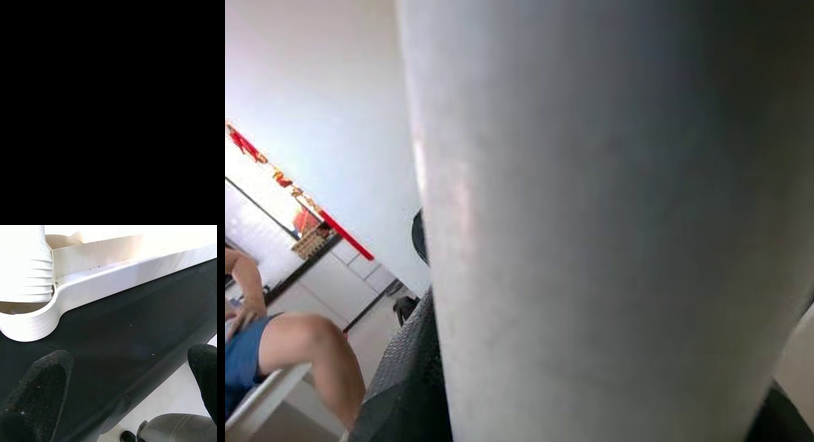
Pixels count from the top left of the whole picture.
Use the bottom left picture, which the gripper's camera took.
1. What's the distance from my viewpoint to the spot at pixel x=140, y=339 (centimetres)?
The camera is 20.4 centimetres from the spot at pixel x=140, y=339.
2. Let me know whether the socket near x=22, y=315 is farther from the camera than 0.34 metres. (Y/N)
N.
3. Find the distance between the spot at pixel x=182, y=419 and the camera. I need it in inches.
That's 13.1 inches.
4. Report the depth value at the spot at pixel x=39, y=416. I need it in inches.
Depth: 2.5 inches.
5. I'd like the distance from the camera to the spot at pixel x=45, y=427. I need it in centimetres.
Maybe 6.6 centimetres.
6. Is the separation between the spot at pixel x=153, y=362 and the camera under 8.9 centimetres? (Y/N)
N.
